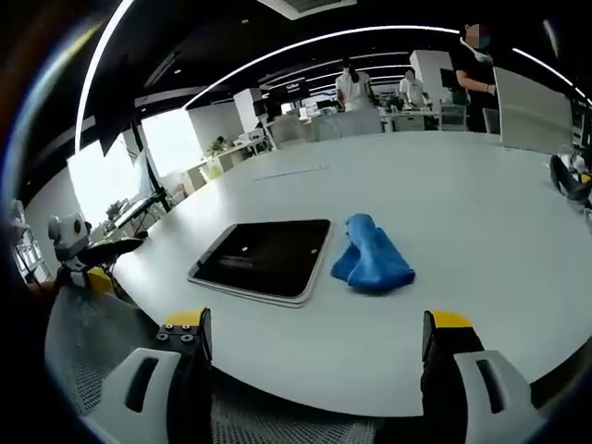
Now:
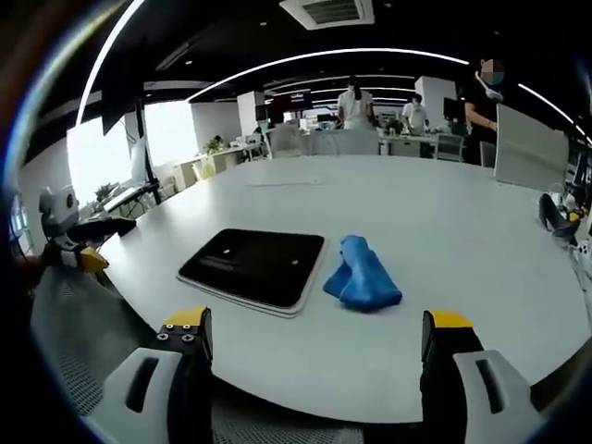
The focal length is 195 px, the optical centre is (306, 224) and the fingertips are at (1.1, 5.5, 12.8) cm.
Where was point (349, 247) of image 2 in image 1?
[354, 227]
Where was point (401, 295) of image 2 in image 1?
[414, 273]
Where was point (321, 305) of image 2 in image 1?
[330, 291]
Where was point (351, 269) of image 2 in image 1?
[360, 250]
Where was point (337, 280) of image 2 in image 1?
[344, 264]
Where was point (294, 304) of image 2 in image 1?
[301, 293]
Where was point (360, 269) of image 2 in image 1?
[368, 249]
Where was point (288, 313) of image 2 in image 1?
[295, 302]
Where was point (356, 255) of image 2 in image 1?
[362, 235]
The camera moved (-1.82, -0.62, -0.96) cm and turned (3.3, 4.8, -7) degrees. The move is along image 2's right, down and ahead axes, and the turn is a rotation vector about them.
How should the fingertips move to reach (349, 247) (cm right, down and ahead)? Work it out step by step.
In image 1: (354, 227)
Lens distortion: small
Without the rotation = (354, 227) rotated by (-3.3, -4.8, 7) degrees = (336, 243)
Disparity in x = 336 − 349 = -13 px
Pixels from centre = 336 − 306 = 30 px
Depth = (focal length × move right − pixels from centre × move ahead) ÷ disparity = (195 × (-1.82) − 30 × (-0.96)) ÷ (-13) = (-354.9 − (-28.8)) ÷ (-13) = -326.1 ÷ (-13) = 25.1 cm
Right of the camera = (x − centre x) × depth ÷ focal length = (349 − 306) × 25.1 ÷ 195 = 5.5 cm
Down from the camera = (y − centre y) × depth ÷ focal length = (247 − 224) × 25.1 ÷ 195 = 3.0 cm
From the fingertips = (right, down, depth) − fingertips = (5.5, 3.0, 25.1) − (1.1, 5.5, 12.8) = (4.4, -2.5, 12.3) cm
Between the fingers? no
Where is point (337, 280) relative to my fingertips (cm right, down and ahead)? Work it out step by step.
In image 1: (344, 264)
Lens distortion: small
Without the rotation = (344, 264) rotated by (-3.3, -4.8, 7) degrees = (322, 279)
Disparity in x = 322 − 337 = -15 px
Pixels from centre = 322 − 306 = 16 px
Depth = (focal length × move right − pixels from centre × move ahead) ÷ disparity = (195 × (-1.82) − 16 × (-0.96)) ÷ (-15) = (-354.9 − (-15.36)) ÷ (-15) = -339.54 ÷ (-15) = 22.6 cm
Right of the camera ≈ 3.7 cm
Down from the camera ≈ 6.7 cm
From the fingertips = (right, down, depth) − fingertips = (3.7, 6.7, 22.6) − (1.1, 5.5, 12.8) = (2.6, 1.2, 9.8) cm
Between the fingers? no
